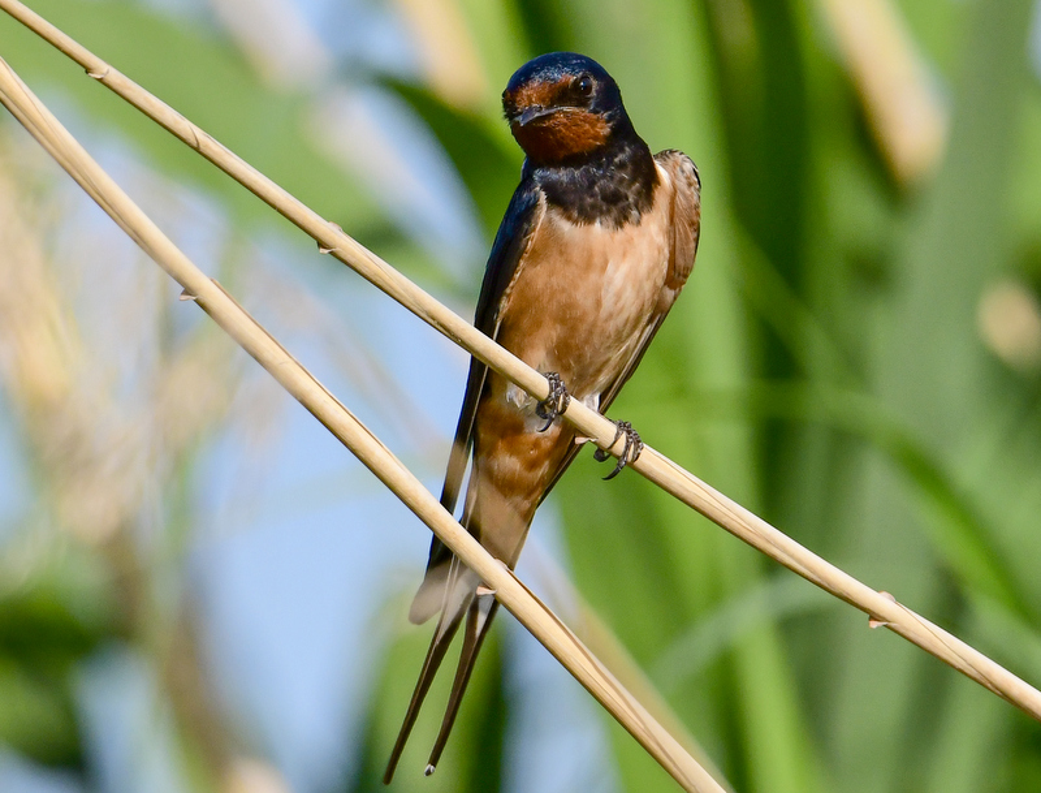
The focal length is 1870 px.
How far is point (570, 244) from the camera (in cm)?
41.6
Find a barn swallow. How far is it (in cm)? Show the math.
Pixel: (556, 323)
Edge pixels: (431, 771), (613, 83)
Size in pixels = sqrt((613 - 431)^2 + (771 - 83)^2) = 712 px
True size ≈ 16.0 cm
Depth = focal length * true size / size in pixels = 1870 * 16.0 / 712 = 42.0 cm
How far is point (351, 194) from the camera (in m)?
0.47
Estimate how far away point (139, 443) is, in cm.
42.0
